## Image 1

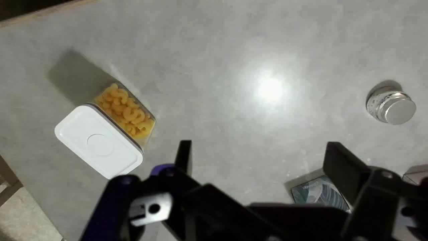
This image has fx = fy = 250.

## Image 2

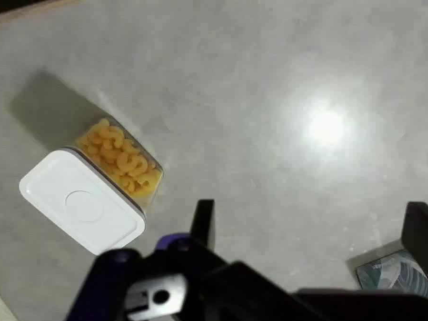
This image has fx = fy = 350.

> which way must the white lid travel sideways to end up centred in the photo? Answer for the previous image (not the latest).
Right
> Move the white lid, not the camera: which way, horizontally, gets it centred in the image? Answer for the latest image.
Right
